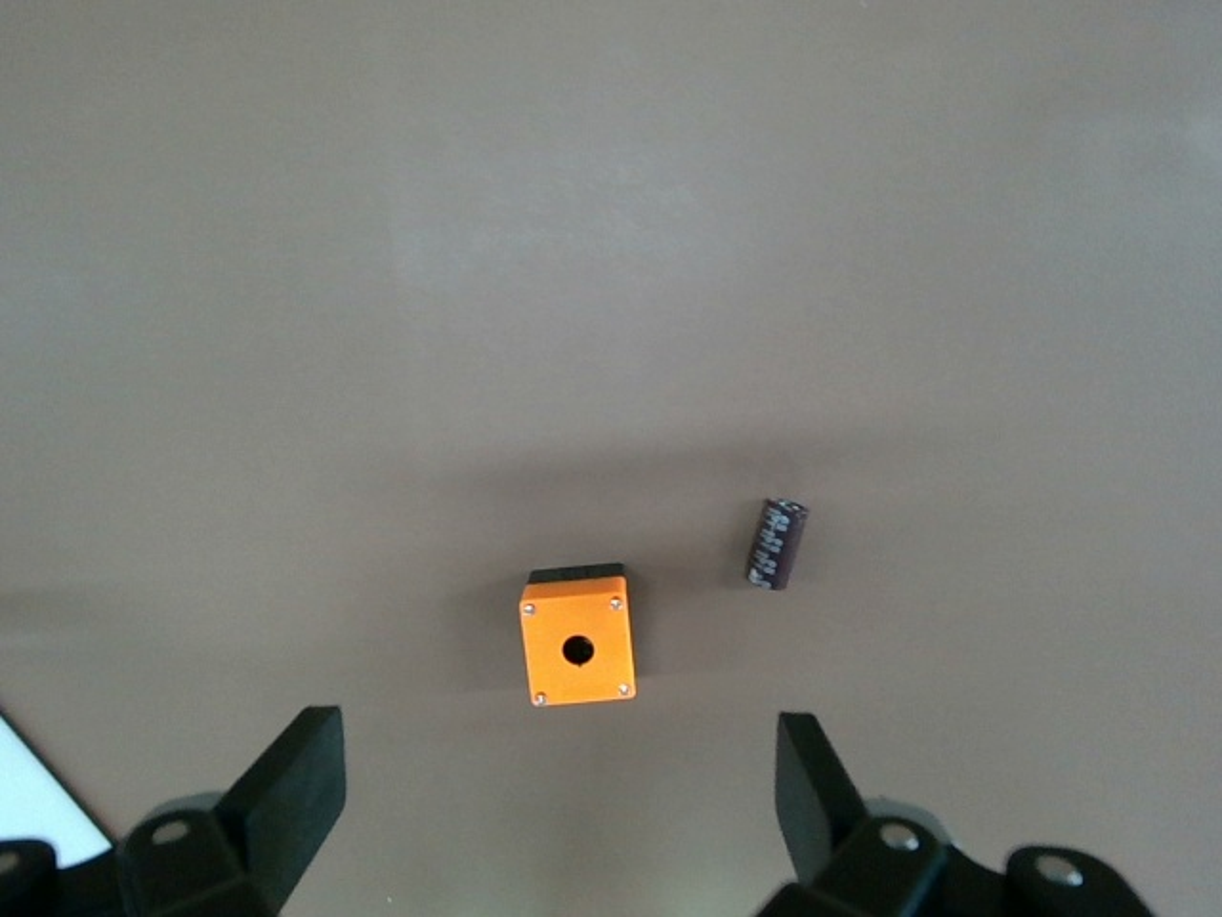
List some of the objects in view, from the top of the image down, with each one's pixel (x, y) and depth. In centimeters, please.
1. black cylindrical capacitor: [776, 543], 52.9 cm
2. orange box: [575, 621], 49.9 cm

